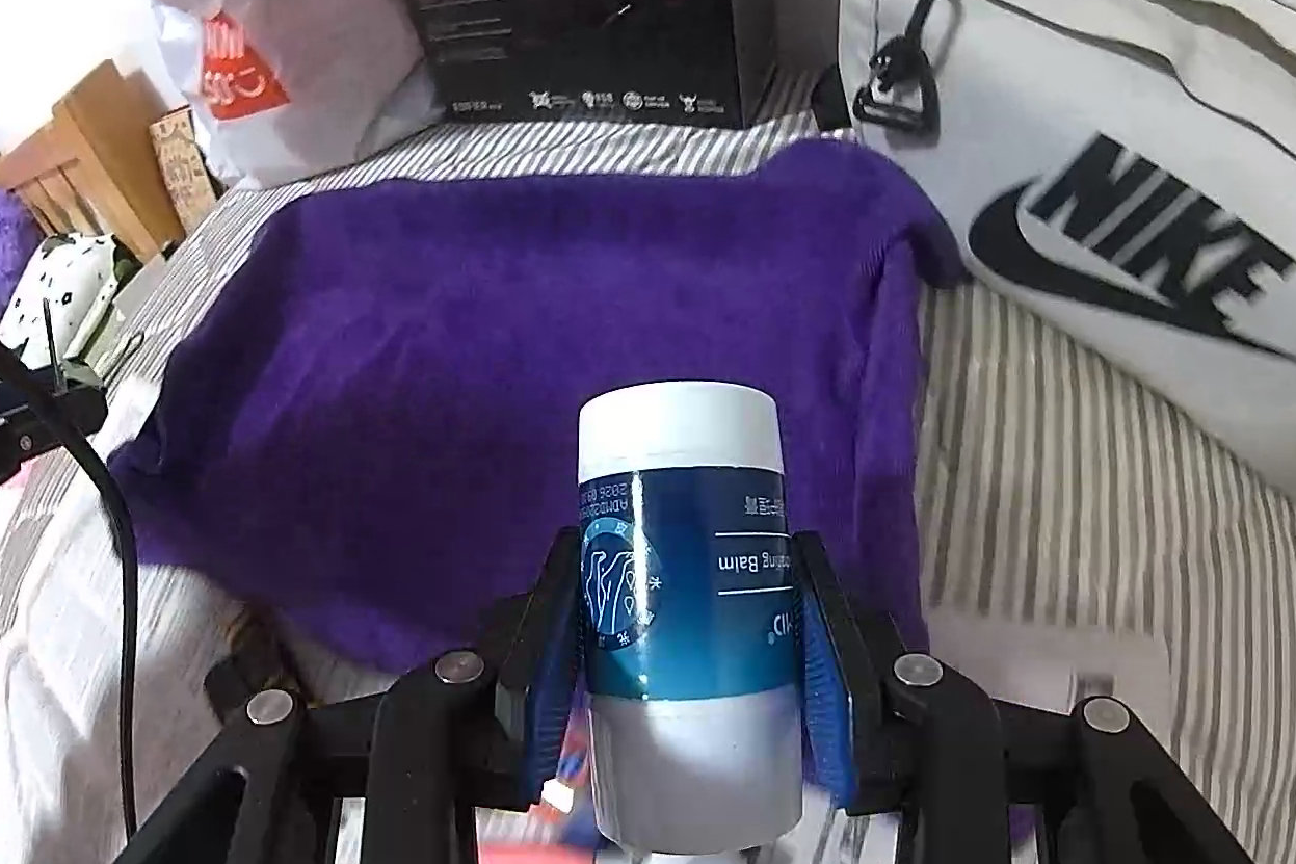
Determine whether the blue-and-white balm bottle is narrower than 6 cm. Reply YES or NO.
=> YES
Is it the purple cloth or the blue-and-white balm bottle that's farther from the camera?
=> Of the purple cloth and the blue-and-white balm bottle, the more distant from the viewpoint is the purple cloth.
